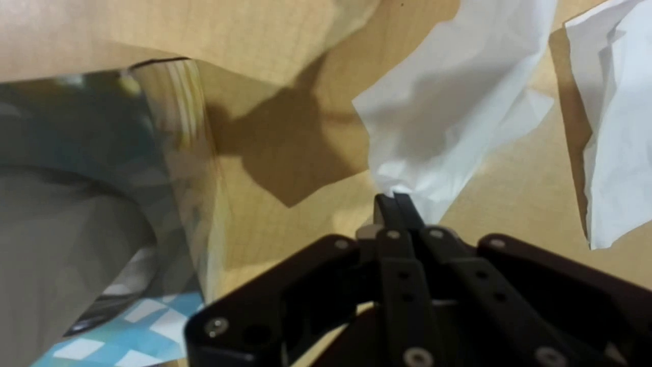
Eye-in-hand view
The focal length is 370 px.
Depth ordering question: the box seen at (137,326) in front of pixel (434,186) relative to the camera? True or false?
True
Estimate depth: pixel (98,30).
About 218 mm
Which lies at the greater depth: pixel (539,177) or pixel (148,247)?
Pixel (539,177)
